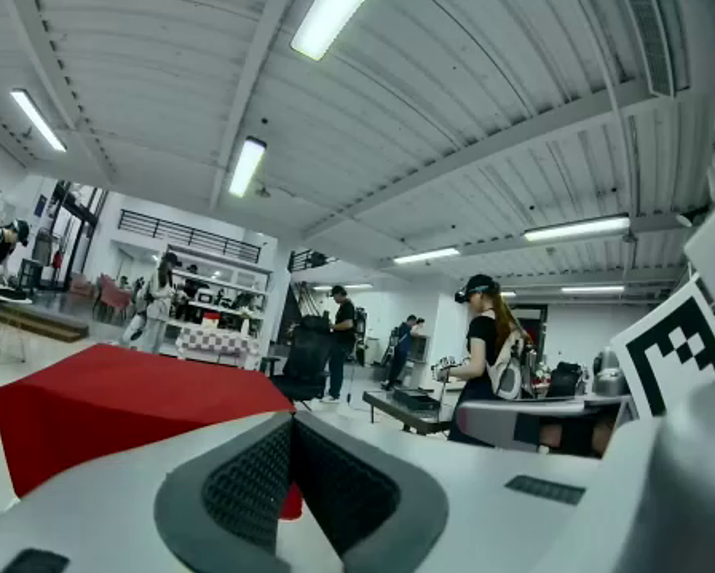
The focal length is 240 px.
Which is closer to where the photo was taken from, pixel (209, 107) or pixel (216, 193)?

pixel (209, 107)

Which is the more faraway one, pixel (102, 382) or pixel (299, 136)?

pixel (299, 136)

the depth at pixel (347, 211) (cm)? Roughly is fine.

~350cm

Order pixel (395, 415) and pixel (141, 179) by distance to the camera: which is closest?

pixel (395, 415)

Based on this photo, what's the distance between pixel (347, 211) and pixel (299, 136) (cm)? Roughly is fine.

~147cm

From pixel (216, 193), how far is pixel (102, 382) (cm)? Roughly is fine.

~332cm

